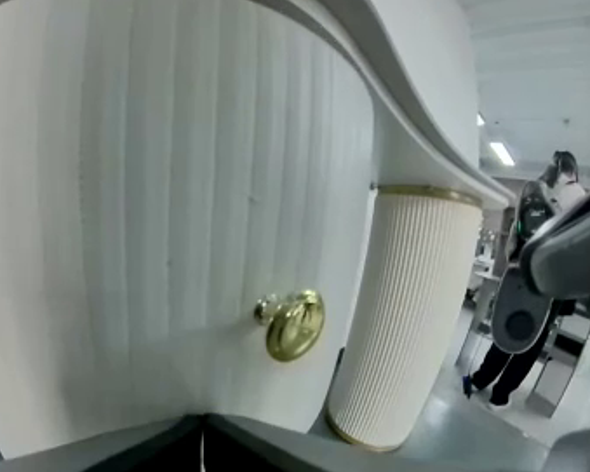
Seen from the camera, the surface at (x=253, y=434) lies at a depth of 7.5cm.
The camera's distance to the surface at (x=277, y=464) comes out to 5.8cm.
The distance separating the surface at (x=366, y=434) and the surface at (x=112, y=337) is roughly 84.6cm.
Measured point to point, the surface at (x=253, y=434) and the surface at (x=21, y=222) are 11.2cm apart.
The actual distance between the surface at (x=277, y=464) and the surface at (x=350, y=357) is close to 74.8cm.
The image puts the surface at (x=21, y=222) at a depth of 5.8cm.
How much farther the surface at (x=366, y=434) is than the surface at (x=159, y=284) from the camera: 57.8cm.
